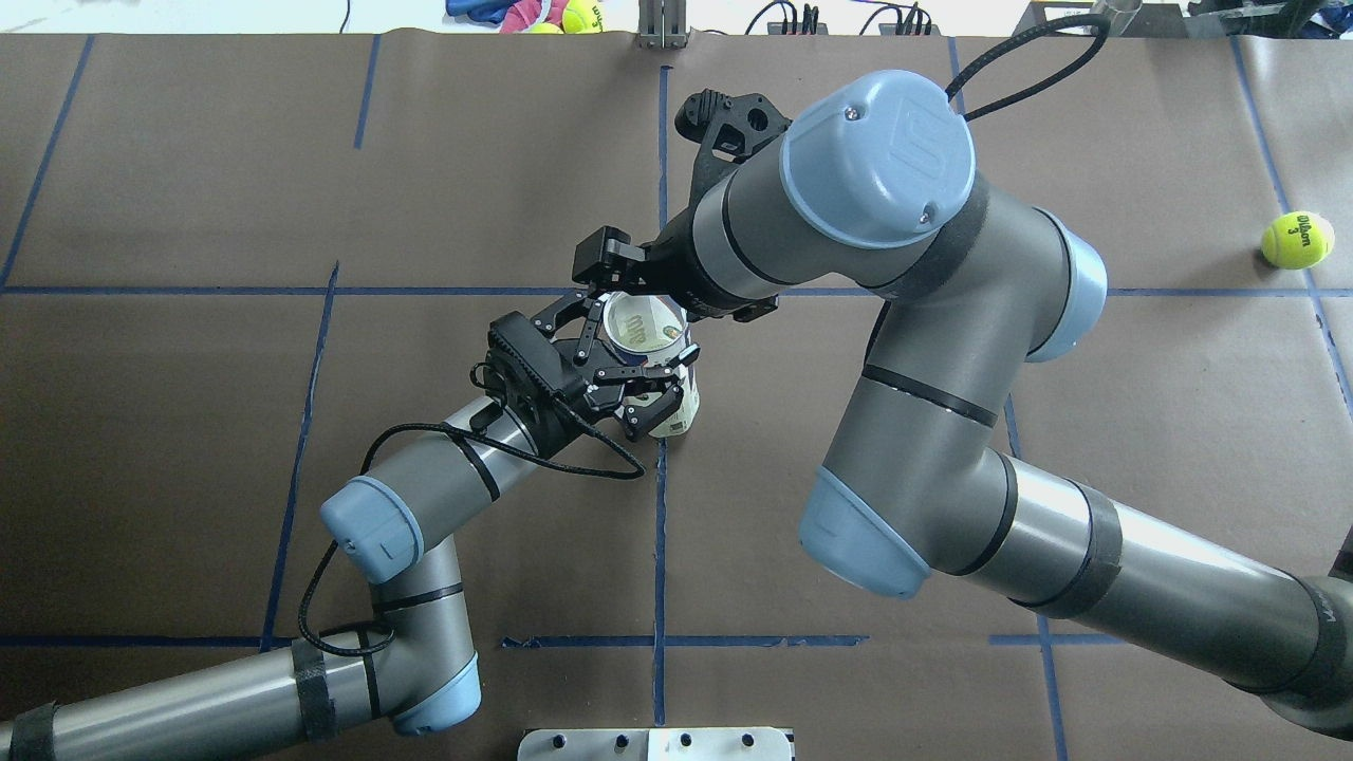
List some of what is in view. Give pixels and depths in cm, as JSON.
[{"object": "blue cloth", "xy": [495, 12], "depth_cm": 117.0}, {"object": "aluminium frame post", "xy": [662, 23], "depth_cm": 99.2}, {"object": "pink cloth", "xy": [521, 16], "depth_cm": 116.1}, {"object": "spare tennis ball on desk", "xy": [579, 16], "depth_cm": 111.4}]
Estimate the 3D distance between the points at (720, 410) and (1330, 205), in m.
0.827
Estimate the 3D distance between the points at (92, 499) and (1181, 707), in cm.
115.3
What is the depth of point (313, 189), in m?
0.941
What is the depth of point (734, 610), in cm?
76.7
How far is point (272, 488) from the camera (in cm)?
81.3
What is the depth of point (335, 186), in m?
0.943
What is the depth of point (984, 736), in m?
0.727
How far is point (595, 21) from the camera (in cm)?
111.6
